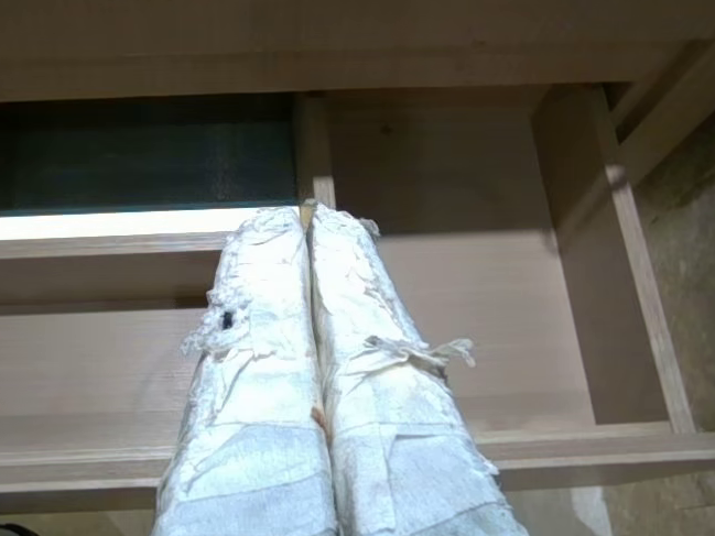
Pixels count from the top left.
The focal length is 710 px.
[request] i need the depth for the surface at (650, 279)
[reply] 616mm.
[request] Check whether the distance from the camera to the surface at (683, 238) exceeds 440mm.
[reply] Yes.
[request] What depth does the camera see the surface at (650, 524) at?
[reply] 831mm.
